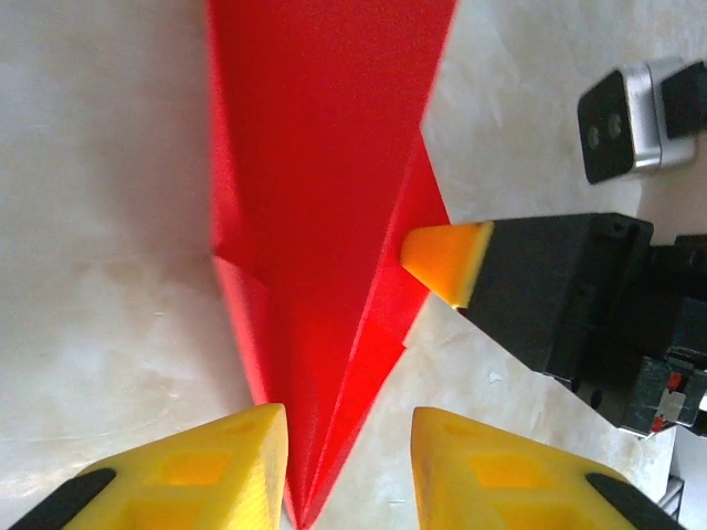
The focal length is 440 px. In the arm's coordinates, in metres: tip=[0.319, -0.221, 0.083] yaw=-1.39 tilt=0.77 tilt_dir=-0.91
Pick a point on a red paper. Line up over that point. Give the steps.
Red paper: at (325, 179)
Going straight down, the gripper lands at: (216, 349)
Offset right in the image ≈ 0.021 m
Offset up in the image ≈ 0.055 m
Image right, in the arm's axes = (cos(yaw), sin(yaw)) = (cos(-1.39), sin(-1.39)) = (0.180, -0.984)
Image up, in the arm's axes = (-sin(yaw), cos(yaw)) = (0.984, 0.180)
Move = offset right × image right + offset up × image up = 0.021 × (0.180, -0.984) + 0.055 × (0.984, 0.180) = (0.058, -0.011) m
Target = tip + move = (0.319, -0.221) + (0.058, -0.011) = (0.377, -0.232) m
Distance to move = √(0.058² + (-0.011)²) = 0.059 m
Lined up before moving (within 0.02 m)? 0.059 ≥ 0.02, so no
